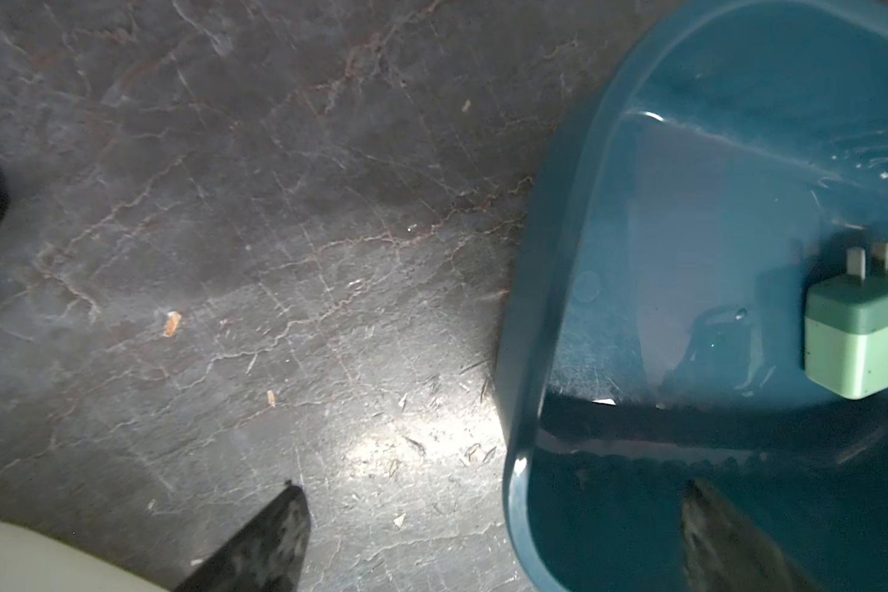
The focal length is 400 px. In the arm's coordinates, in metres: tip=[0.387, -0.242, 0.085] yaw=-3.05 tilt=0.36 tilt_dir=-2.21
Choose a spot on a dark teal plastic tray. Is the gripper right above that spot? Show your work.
Dark teal plastic tray: at (795, 126)
Going straight down, the gripper lands at: (446, 393)
Offset right in the picture ≈ 0.134 m
Offset up in the picture ≈ 0.096 m
Picture right, in the arm's axes = (cos(yaw), sin(yaw)) = (cos(-3.05), sin(-3.05)) = (-0.996, -0.091)
Picture up, in the arm's axes = (-sin(yaw), cos(yaw)) = (0.091, -0.996)
Move = offset right × picture right + offset up × picture up = 0.134 × (-0.996, -0.091) + 0.096 × (0.091, -0.996) = (-0.125, -0.108) m
Target = tip + move = (0.387, -0.242) + (-0.125, -0.108) = (0.262, -0.350) m
Length of the move = √((-0.125)² + (-0.108)²) = 0.165 m
Lined up (within 0.02 m)? 0.165 ≥ 0.02, so no
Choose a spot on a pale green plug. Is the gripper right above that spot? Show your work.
Pale green plug: at (867, 309)
Going straight down, the gripper lands at: (446, 393)
Offset right in the picture ≈ 0.173 m
Offset up in the picture ≈ 0.028 m
Picture right, in the arm's axes = (cos(yaw), sin(yaw)) = (cos(-3.05), sin(-3.05)) = (-0.996, -0.091)
Picture up, in the arm's axes = (-sin(yaw), cos(yaw)) = (0.091, -0.996)
Move = offset right × picture right + offset up × picture up = 0.173 × (-0.996, -0.091) + 0.028 × (0.091, -0.996) = (-0.170, -0.044) m
Target = tip + move = (0.387, -0.242) + (-0.170, -0.044) = (0.217, -0.286) m
Length of the move = √((-0.170)² + (-0.044)²) = 0.176 m
Lined up (within 0.02 m)? 0.176 ≥ 0.02, so no
